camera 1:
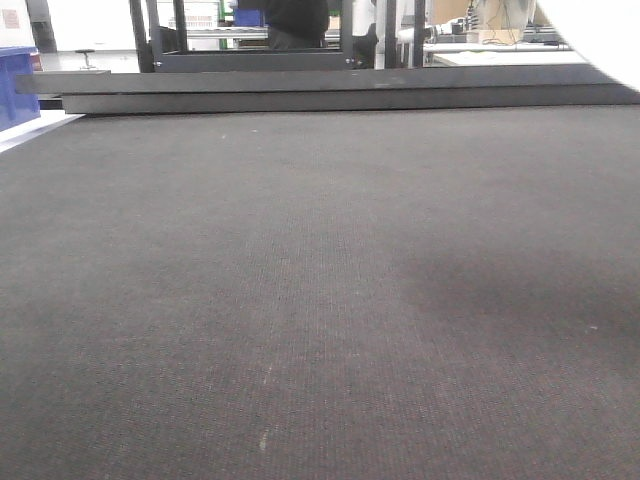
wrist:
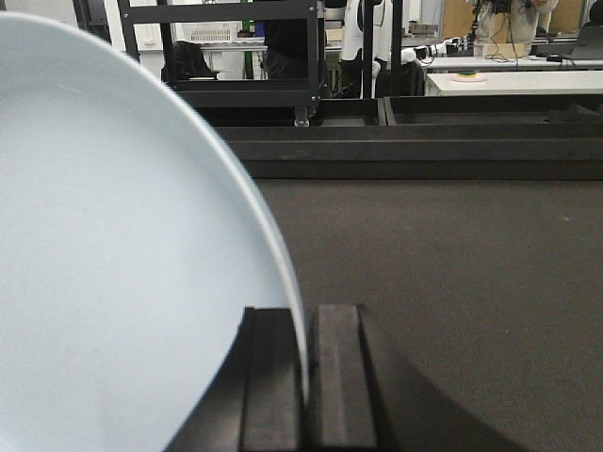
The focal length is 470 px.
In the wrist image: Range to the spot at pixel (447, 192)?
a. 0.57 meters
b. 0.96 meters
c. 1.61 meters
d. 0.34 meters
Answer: b
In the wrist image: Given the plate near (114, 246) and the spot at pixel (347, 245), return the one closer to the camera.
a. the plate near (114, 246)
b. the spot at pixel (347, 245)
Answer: a
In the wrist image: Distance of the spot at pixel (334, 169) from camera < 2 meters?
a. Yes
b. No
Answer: a
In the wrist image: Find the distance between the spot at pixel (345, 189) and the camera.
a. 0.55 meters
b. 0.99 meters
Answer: b
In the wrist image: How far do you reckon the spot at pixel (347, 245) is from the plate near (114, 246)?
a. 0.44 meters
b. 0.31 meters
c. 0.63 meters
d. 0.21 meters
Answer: c
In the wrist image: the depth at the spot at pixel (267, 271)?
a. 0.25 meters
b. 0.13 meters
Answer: b
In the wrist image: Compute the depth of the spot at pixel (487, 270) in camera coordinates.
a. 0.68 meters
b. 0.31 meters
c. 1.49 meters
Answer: a
